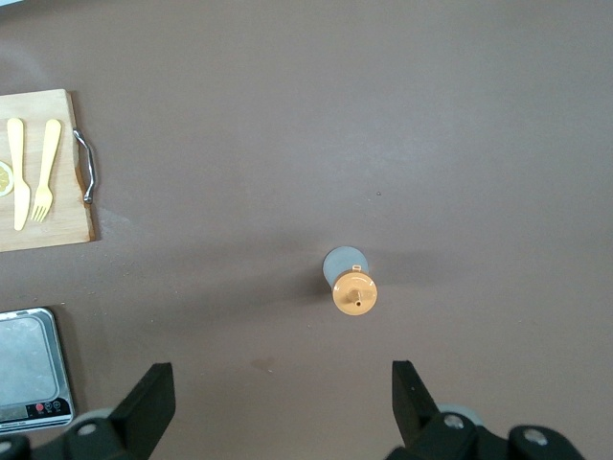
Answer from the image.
Operator: Give me the range from the camera to the point at [468, 148]. Report lengths in cm. Reply in plain English.
Robot: It's 57.6 centimetres away.
Operator: Give me the range from the camera to the point at [270, 323]. Report lengths in cm. Reply in plain English.
Robot: It's 61.2 centimetres away.
Operator: Give me the range from the camera to the point at [563, 152]. Report lengths in cm. Reply in plain English.
Robot: It's 57.3 centimetres away.
Operator: Give me the range from the camera to the point at [30, 201]. Report lengths in cm. Reply in plain English.
Robot: It's 57.7 centimetres away.
Operator: Give me the range from the camera to the point at [479, 119]. Report lengths in cm. Reply in plain English.
Robot: It's 57.1 centimetres away.
